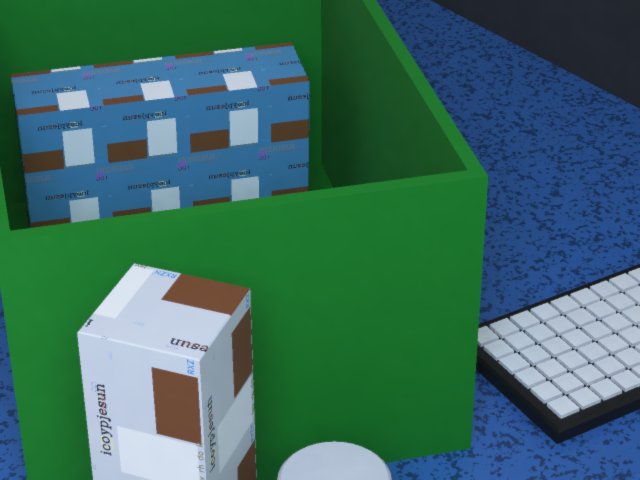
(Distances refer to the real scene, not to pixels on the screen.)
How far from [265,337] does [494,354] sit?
225mm

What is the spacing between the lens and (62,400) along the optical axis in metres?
1.00

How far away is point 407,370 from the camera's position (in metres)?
1.06

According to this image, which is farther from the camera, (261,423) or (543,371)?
(543,371)

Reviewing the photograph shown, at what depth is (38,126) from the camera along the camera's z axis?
3.916 ft

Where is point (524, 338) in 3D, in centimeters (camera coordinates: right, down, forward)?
(15.1, 7.3, 118.6)

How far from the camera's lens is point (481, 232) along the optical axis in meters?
1.01

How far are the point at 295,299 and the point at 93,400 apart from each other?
16.6cm

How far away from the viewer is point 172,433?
0.88 metres

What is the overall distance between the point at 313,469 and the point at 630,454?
0.27m

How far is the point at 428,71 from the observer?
157.2 cm

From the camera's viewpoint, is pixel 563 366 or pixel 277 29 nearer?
pixel 563 366

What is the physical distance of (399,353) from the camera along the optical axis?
1048mm

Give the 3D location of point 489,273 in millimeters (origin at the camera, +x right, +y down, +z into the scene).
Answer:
(135, 27, 1285)

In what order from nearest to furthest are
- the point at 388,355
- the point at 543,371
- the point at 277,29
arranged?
1. the point at 388,355
2. the point at 543,371
3. the point at 277,29

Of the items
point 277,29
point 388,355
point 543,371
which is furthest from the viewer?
point 277,29

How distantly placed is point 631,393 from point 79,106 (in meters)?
0.45

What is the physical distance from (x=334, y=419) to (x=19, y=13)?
441 millimetres

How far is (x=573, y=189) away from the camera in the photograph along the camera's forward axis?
1390 millimetres

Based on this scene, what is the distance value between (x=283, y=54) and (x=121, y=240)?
0.35 metres

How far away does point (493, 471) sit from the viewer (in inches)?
42.93

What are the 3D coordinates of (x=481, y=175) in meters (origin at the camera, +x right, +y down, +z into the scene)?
(0.099, -0.040, 0.989)
